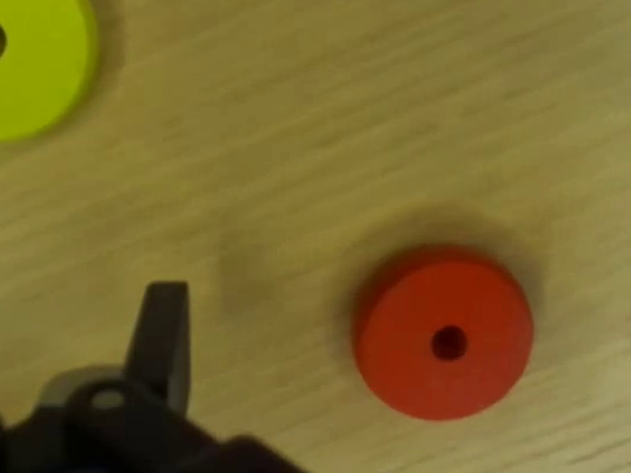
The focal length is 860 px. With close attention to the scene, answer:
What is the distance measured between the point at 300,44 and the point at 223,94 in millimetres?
18

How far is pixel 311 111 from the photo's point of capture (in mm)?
169

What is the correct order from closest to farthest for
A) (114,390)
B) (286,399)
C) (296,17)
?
1. (114,390)
2. (296,17)
3. (286,399)

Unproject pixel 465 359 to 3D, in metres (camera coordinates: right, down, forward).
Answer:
(0.030, 0.025, 0.179)

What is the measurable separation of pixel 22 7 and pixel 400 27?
7.0 cm

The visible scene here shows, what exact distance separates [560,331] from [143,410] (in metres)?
0.108

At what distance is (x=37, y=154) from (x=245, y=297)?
5.1 cm

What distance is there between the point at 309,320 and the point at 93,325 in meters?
0.045

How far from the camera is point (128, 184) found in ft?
0.555

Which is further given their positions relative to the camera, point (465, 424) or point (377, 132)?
point (465, 424)

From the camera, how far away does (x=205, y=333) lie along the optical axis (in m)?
0.182

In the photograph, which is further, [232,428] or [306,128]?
[232,428]

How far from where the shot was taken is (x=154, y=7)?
15.9cm

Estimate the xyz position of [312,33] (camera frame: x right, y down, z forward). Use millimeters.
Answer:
(-1, -39, 164)

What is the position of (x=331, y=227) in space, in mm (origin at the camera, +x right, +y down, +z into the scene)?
(3, -2, 177)

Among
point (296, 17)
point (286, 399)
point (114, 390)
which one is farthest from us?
point (286, 399)

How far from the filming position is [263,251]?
17.7 centimetres

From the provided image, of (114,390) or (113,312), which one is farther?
(113,312)

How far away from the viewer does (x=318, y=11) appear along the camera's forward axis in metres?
0.162

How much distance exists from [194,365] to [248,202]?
3.8cm

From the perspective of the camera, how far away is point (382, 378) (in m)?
0.178

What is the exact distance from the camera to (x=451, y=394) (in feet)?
0.595

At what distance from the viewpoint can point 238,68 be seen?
0.539 ft
